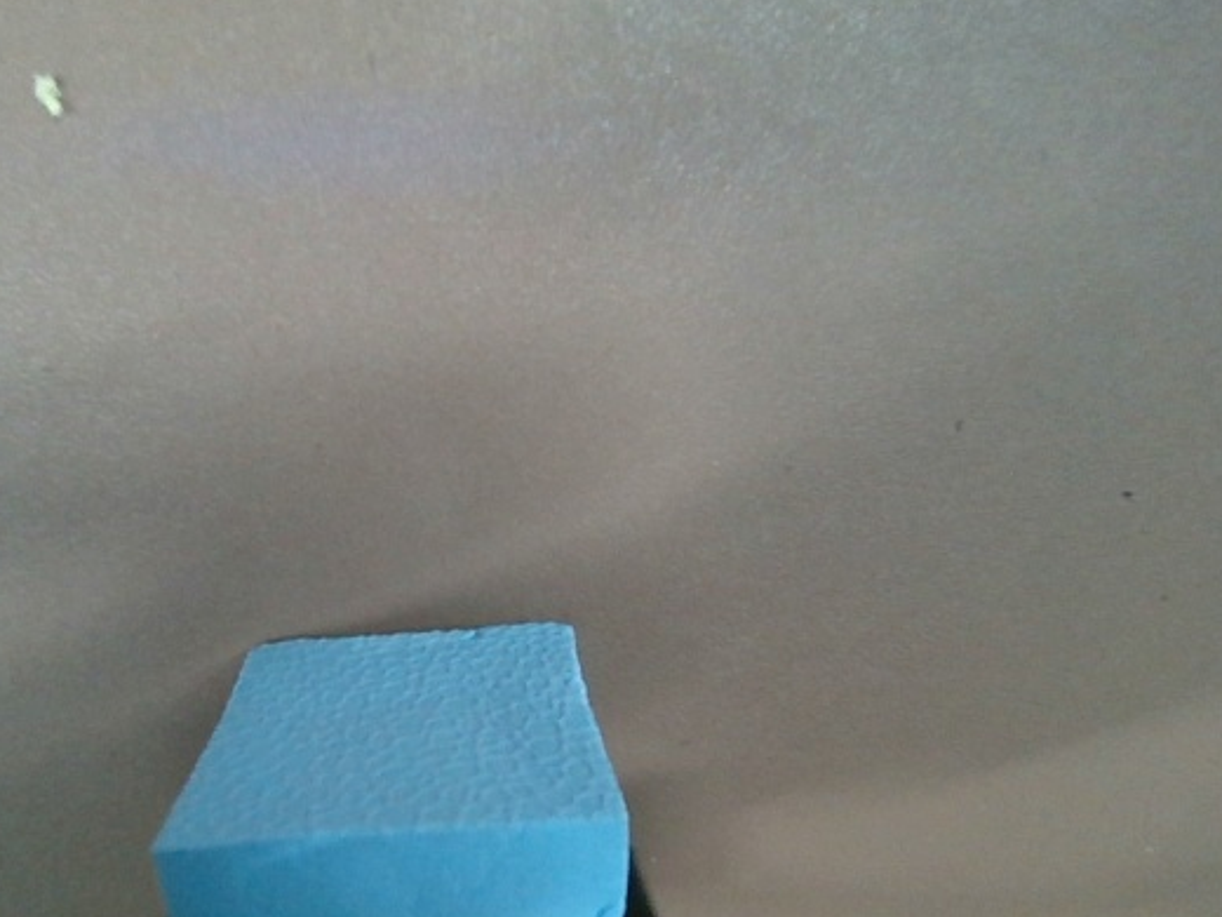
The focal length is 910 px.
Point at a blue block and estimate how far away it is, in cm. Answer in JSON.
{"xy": [391, 854], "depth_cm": 11.4}
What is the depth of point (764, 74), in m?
0.14
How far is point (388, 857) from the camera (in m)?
0.11
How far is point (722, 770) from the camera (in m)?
0.18
